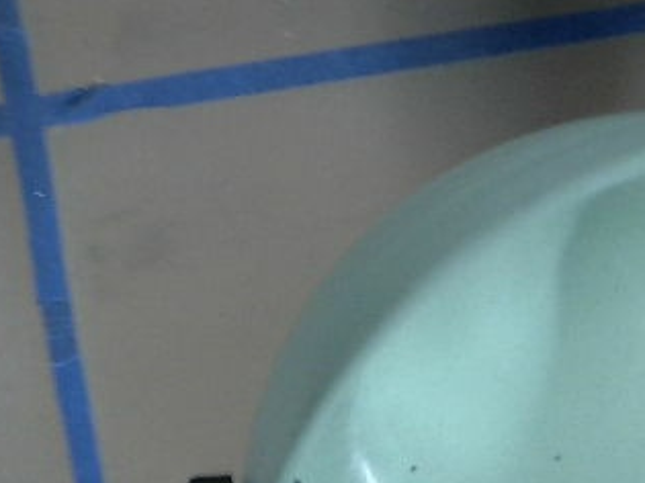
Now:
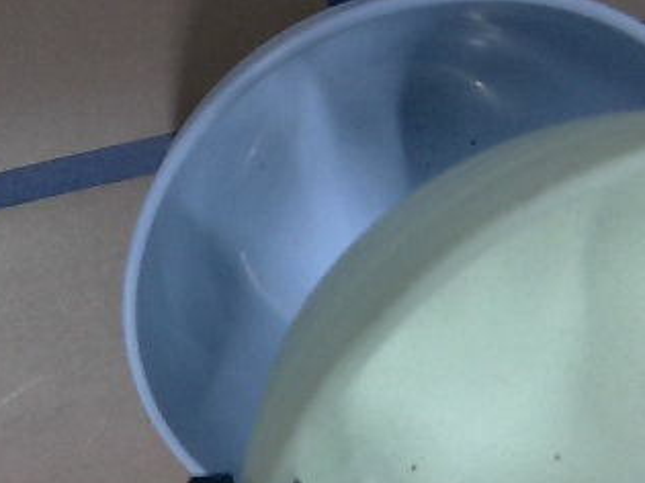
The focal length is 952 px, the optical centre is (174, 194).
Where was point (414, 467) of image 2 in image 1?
moved
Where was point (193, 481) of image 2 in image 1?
on the gripper
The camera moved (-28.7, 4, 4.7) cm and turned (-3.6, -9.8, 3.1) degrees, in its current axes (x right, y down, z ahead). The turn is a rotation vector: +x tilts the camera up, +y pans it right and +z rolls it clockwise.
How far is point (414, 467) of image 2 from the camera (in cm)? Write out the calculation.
In image 1: it moved, so can't triangulate
Estimated depth ≈ 18.9 cm
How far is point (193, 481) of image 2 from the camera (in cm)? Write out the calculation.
In image 1: it moves with the camera, so can't triangulate
Estimated depth ≈ 15.6 cm
